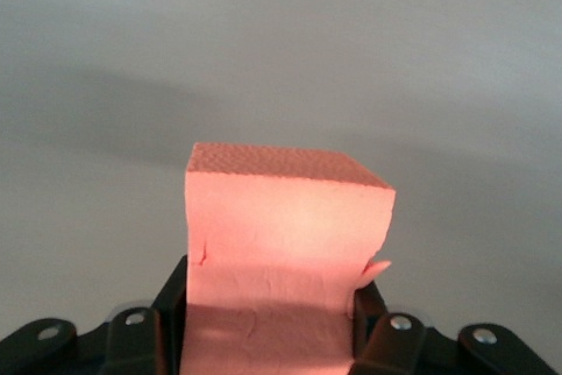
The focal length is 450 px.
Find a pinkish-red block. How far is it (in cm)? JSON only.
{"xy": [290, 223], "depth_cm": 13.1}
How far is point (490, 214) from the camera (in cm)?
38.4
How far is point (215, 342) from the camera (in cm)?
13.1
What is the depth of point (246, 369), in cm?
13.1
